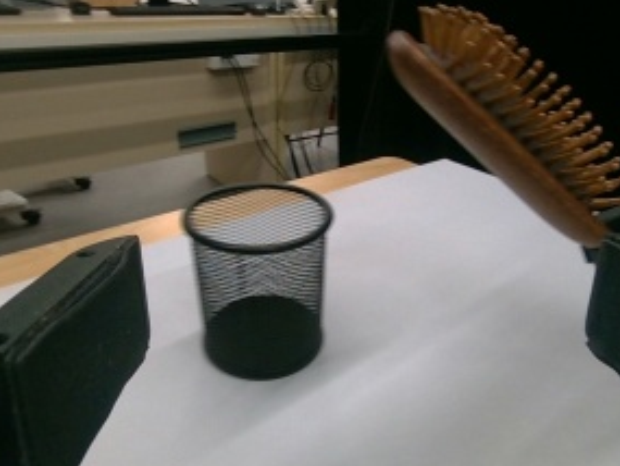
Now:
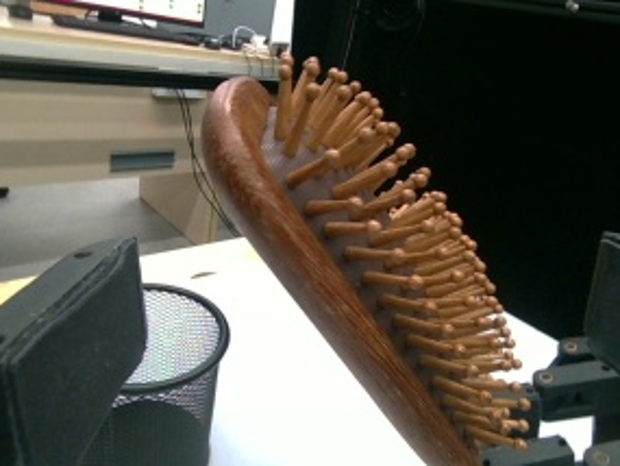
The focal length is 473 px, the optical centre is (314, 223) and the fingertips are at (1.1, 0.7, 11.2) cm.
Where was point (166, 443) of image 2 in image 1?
[279, 325]
